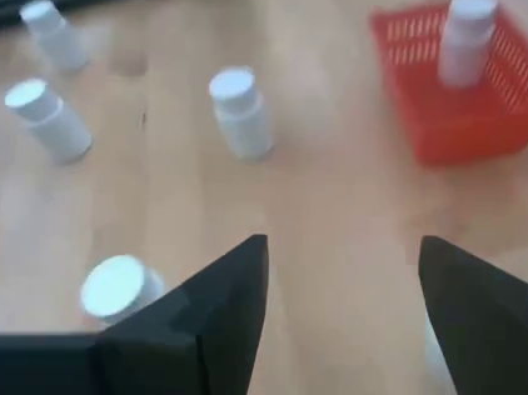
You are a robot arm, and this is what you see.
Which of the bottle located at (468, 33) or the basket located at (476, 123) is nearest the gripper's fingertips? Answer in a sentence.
It's the basket that's closer.
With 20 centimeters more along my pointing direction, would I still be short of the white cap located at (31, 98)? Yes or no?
Yes.
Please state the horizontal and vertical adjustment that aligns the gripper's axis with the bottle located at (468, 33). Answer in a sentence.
Move the gripper 12.4 centimeters to the right and 6.1 centimeters up.
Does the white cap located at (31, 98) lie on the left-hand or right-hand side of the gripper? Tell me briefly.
Should be left.
